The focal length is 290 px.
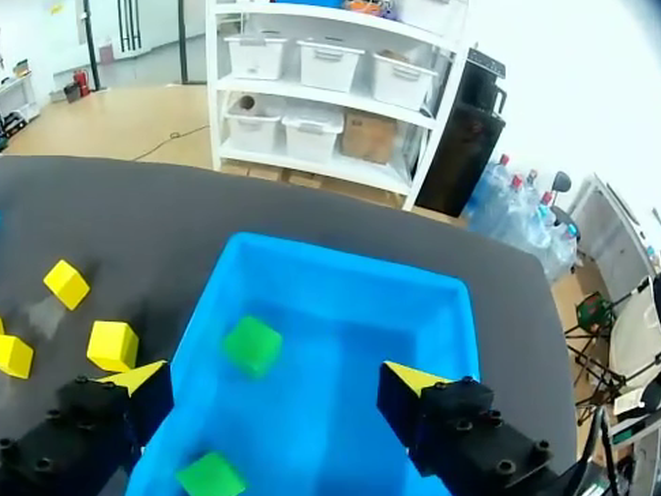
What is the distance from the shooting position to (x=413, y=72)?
3.449ft

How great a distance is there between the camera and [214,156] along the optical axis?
4.734 feet

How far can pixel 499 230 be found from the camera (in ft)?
4.081

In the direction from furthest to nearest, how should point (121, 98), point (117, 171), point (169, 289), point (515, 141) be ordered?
point (121, 98) > point (515, 141) > point (117, 171) > point (169, 289)

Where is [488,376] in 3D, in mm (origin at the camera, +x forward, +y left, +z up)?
(222, -154, -115)

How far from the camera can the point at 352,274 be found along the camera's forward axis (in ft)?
0.623

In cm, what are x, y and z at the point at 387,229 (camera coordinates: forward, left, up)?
(32.7, -6.6, 2.1)

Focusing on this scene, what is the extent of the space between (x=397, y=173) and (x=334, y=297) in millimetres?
1424

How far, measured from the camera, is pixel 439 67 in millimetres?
1252

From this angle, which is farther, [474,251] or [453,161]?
[453,161]

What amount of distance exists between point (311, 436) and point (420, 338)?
0.116 m

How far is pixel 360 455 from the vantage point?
0.523ft

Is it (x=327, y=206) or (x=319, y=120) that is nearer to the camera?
(x=327, y=206)

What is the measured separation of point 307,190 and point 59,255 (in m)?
0.308

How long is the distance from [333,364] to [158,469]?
0.465 feet

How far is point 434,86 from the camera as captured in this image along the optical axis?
1223 mm

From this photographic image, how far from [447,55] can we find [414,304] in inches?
62.94

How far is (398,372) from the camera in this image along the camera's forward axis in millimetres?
96

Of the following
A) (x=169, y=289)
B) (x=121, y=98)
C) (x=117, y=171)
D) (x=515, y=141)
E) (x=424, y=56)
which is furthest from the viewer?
(x=121, y=98)

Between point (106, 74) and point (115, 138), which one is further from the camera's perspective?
point (106, 74)

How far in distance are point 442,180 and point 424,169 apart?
162 mm

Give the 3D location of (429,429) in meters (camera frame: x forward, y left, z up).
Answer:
(0.069, -0.031, -0.052)

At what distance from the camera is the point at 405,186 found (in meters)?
1.463
